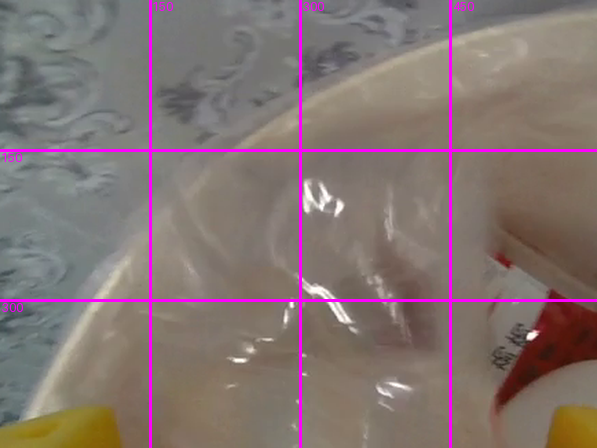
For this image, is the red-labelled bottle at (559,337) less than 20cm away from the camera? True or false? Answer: true
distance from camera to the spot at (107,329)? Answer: approx. 13.1cm
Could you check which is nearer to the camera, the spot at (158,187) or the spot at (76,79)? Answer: the spot at (76,79)
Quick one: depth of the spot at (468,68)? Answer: approx. 13.4cm
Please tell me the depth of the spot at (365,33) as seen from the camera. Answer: approx. 12.8cm
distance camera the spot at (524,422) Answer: approx. 14.5cm
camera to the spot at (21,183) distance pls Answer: approx. 12.7cm
